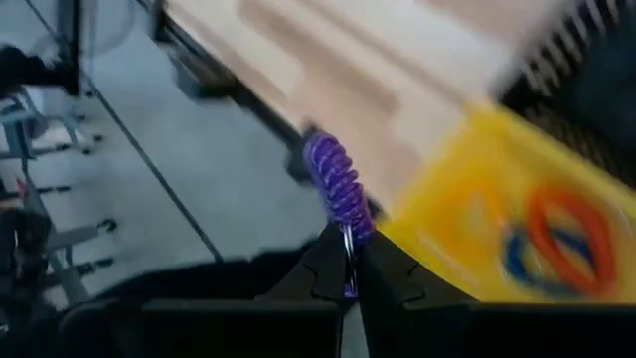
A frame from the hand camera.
Input: Determine whether the surface at [142, 265] is located at a distance greater than 660 centimetres from the camera.
Output: No
Input: Is the separation between the surface at [155, 225] and the camera under 420 centimetres?
Output: Yes
Input: Depth ordering question: the surface at [567, 207] in front of the surface at [50, 125] relative to the camera?
Output: Yes
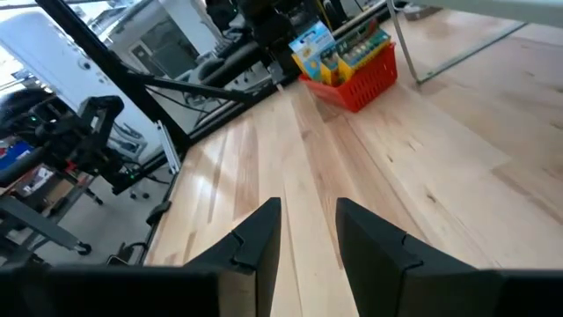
Input: Determine whether the surface at [202, 228] is located at a distance greater than 70 centimetres from the camera.
Output: No
Input: Is the separation between the surface at [526, 218] and the camera under 50 centimetres?
Output: Yes
Input: Depth ordering question: the surface at [44, 135] in front of the surface at [117, 29] relative to the camera?
Output: Yes
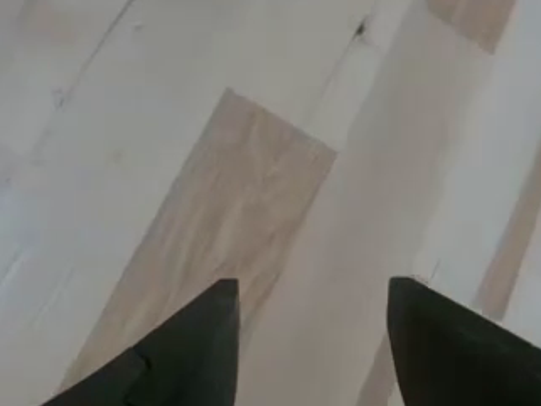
Input: Determine whether the surface at [90, 238] is located at a distance greater than 7.8 centimetres from the camera.
Output: Yes
Input: Is the separation between the surface at [314, 162] and the camera under 50 centimetres?
Output: Yes
Input: Depth ordering question: the surface at [208, 149] in front of the surface at [536, 74] relative to the camera?
Output: Yes
